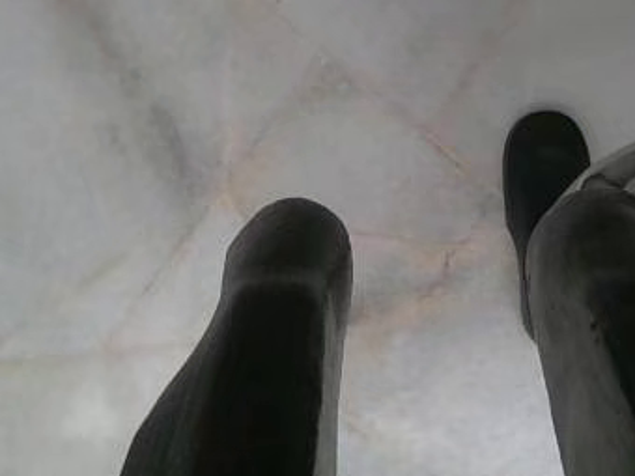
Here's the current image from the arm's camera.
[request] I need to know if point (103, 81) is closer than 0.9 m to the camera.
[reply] Yes.
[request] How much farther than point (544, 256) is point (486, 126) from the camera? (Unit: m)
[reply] 0.477
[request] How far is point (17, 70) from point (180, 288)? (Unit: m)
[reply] 0.224
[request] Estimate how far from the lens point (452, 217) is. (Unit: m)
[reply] 0.588
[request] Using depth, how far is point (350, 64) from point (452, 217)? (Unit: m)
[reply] 0.143
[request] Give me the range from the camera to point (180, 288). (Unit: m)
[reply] 0.644
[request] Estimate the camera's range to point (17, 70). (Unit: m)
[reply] 0.643
